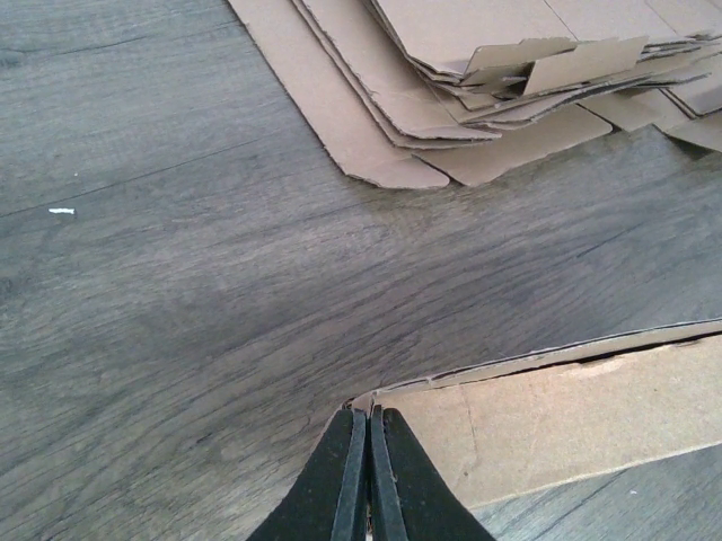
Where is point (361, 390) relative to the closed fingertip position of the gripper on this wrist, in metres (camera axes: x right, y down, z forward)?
(-0.003, 0.030, 0.152)

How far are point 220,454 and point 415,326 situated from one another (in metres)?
0.129

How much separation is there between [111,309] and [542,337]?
25.9cm

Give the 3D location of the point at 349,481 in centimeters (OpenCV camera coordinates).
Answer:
(-0.2, 3.0, 6.4)

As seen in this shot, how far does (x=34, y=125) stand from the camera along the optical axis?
0.969ft

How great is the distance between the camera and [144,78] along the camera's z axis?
332mm

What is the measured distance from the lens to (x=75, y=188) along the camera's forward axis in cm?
27.7

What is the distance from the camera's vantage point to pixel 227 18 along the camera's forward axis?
1.251 ft

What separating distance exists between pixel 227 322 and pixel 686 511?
0.279m

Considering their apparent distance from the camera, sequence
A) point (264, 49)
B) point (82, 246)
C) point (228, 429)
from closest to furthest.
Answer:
point (228, 429)
point (82, 246)
point (264, 49)

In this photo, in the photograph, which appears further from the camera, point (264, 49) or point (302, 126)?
point (264, 49)

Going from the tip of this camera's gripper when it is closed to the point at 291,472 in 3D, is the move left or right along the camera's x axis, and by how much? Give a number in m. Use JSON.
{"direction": "left", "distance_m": 0.038}

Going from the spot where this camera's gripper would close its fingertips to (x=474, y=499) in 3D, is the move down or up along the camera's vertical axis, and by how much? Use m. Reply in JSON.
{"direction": "down", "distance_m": 0.020}

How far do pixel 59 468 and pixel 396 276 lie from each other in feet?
0.668

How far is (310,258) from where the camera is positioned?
11.07 inches

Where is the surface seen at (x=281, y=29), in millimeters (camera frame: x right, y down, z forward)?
(-73, -212, 379)

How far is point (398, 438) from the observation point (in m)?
0.075

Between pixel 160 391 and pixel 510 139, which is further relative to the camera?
pixel 510 139

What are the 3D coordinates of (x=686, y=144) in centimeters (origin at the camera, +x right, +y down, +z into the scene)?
(29.6, -12.0, 40.3)

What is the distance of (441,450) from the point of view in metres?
0.107

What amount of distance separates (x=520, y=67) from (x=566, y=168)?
0.089 m

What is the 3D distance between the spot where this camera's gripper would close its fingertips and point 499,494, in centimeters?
4.0

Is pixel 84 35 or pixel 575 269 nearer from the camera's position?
pixel 575 269

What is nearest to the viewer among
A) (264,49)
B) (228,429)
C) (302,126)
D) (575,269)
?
(228,429)

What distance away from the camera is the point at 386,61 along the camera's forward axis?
1.207ft

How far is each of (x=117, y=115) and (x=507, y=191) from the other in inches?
11.41

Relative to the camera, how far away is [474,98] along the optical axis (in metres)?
0.358
